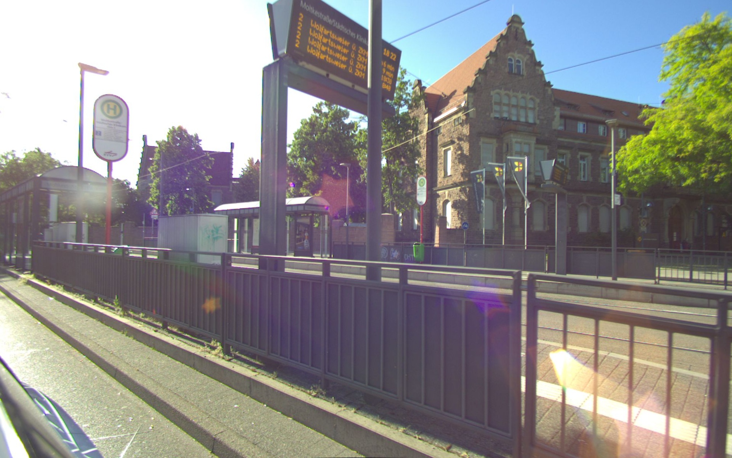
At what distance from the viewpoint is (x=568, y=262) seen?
39.4 ft

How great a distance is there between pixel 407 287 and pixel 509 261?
13.9 ft

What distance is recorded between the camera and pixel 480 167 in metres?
32.3

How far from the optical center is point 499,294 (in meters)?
9.94

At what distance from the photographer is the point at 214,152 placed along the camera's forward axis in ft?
259

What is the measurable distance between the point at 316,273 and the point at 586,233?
31697 mm

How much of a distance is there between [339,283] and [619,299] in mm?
7557

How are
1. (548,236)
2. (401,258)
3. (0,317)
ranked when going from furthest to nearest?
(548,236), (401,258), (0,317)

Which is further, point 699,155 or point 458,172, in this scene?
point 458,172

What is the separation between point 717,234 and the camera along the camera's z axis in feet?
142

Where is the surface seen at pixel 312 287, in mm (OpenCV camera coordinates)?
(-1410, 1697, 11190)

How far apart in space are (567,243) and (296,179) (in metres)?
41.1

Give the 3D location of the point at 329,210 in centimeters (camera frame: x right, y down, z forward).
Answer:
(-154, -84, 1884)

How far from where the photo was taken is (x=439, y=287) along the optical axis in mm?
11565

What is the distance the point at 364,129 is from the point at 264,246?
1421mm

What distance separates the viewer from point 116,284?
5.74m

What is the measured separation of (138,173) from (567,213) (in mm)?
76188

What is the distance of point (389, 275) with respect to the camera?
1361cm

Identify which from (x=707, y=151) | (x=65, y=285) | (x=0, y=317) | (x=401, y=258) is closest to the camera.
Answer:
(x=0, y=317)

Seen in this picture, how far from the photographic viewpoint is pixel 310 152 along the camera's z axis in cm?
4992

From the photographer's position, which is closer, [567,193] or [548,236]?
[567,193]

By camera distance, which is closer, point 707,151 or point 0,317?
point 0,317

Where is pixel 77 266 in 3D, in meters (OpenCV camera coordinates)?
(-5.42, 0.72, 7.27)
